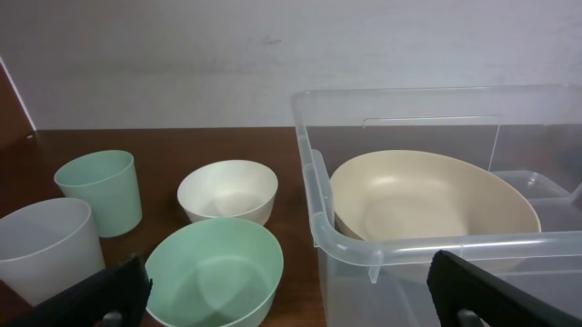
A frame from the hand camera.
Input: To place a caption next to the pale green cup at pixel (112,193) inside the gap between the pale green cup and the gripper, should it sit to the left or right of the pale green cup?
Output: right
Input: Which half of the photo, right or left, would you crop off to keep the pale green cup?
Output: right
